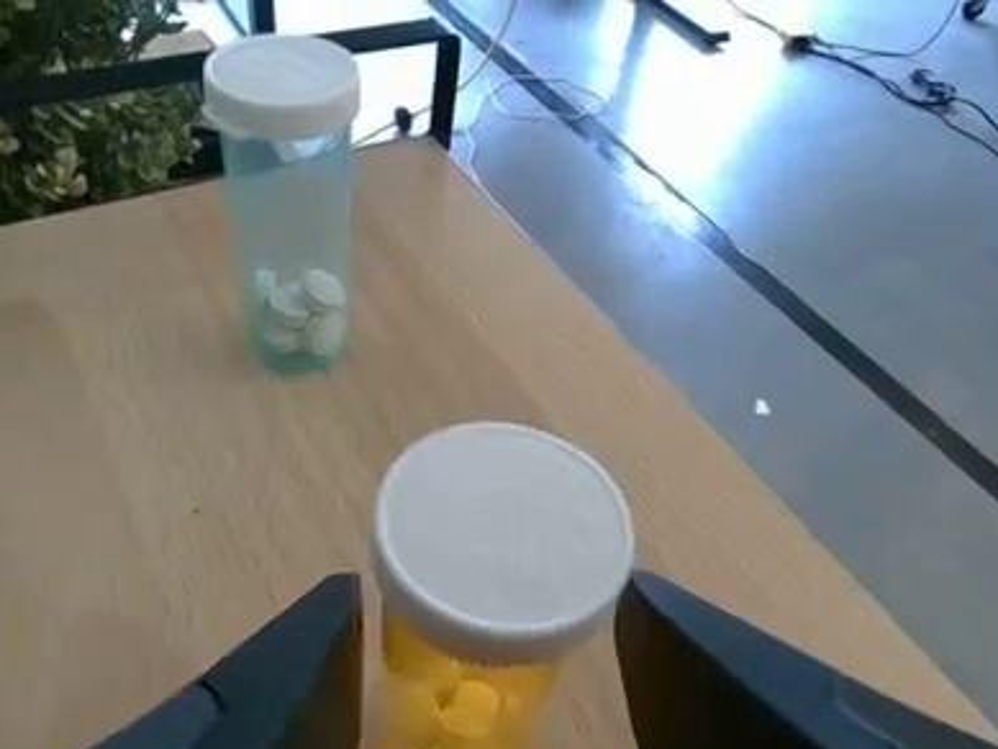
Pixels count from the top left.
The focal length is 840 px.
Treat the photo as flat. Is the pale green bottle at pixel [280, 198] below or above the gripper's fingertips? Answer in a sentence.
In the photo, the pale green bottle at pixel [280, 198] is above the gripper's fingertips.
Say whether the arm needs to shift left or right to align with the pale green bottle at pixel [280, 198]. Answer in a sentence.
With the gripper as reference, the pale green bottle at pixel [280, 198] sits to the left.
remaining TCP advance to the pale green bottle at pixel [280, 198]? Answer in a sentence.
The axial distance from the jaws to the pale green bottle at pixel [280, 198] is 0.06 meters.
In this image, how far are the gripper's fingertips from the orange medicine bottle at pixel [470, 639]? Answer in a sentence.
From the end effector fingertips to the orange medicine bottle at pixel [470, 639] it is 0.03 meters.
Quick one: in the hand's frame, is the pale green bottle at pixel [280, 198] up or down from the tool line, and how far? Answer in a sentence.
The gripper's vertical error to the pale green bottle at pixel [280, 198], expressed in its own frame, is 0.05 meters up.
